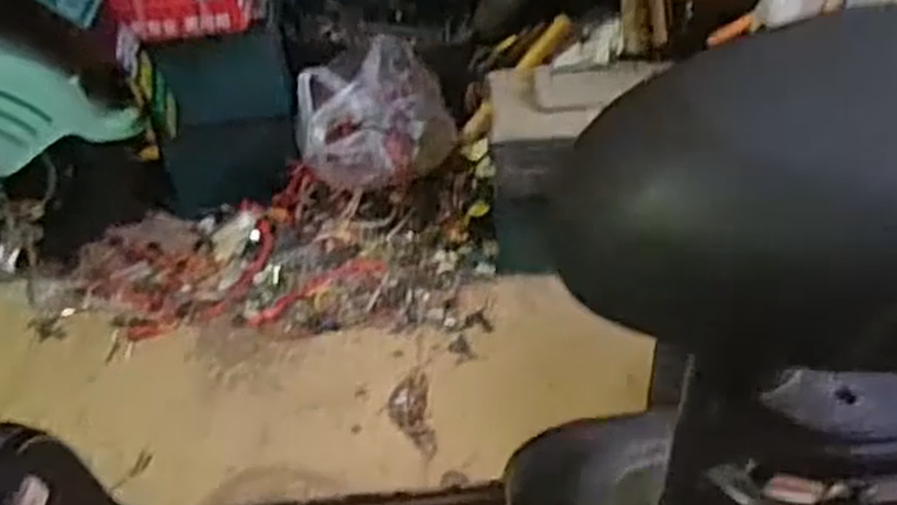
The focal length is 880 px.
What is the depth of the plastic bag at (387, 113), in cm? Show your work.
Endpoints: (296, 124), (456, 124)
Physical span ≈ 26.7 cm
Span in the image = 456 - 296 = 160 px
Depth = focal length * physical span / span in the image = 880 * 26.7 / 160 = 146.8 cm
